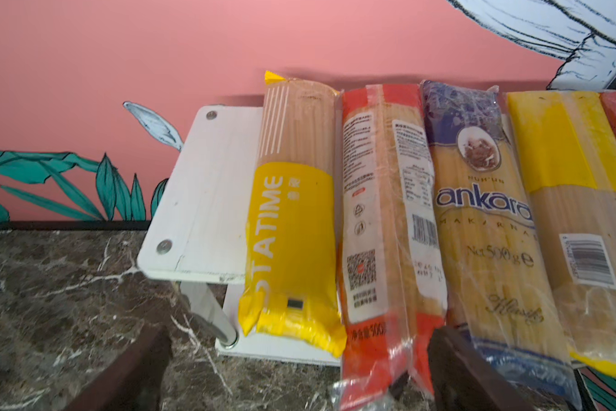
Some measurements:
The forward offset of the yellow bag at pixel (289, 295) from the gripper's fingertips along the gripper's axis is 7.7 centimetres.
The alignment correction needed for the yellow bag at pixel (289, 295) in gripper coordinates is 0.3 centimetres left and 6.7 centimetres down.
